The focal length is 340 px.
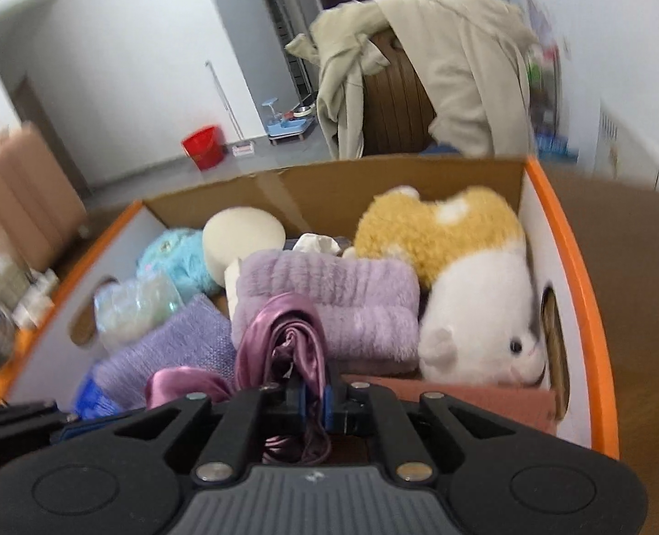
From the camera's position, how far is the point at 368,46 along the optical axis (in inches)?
25.98

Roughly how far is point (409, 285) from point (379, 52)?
71.2 centimetres

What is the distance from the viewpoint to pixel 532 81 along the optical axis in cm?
114.8

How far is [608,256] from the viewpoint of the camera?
0.184m

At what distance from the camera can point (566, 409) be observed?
91mm

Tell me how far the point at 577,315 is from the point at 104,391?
0.232 meters

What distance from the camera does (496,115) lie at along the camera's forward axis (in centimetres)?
60.8

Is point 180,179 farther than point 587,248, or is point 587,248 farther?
point 180,179

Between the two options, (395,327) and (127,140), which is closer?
(395,327)

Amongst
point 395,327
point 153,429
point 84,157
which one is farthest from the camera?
point 84,157

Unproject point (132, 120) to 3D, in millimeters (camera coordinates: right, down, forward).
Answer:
(-1861, -1457, 2645)

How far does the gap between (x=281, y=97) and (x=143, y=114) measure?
129.1 cm

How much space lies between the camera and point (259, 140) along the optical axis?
2587mm

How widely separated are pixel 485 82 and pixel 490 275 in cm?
64.8

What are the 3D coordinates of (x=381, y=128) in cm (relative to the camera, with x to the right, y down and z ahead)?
(12.6, -33.6, 76.6)

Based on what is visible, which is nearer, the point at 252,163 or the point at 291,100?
the point at 252,163

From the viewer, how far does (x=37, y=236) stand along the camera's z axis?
372 mm

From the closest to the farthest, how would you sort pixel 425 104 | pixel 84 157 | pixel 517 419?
pixel 517 419 → pixel 425 104 → pixel 84 157

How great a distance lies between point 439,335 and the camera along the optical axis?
0.139 meters

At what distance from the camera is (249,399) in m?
0.087

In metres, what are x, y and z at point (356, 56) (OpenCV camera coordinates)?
(0.064, -0.488, 0.672)

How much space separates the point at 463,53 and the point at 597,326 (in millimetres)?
720

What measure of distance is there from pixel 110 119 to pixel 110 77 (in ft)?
1.578
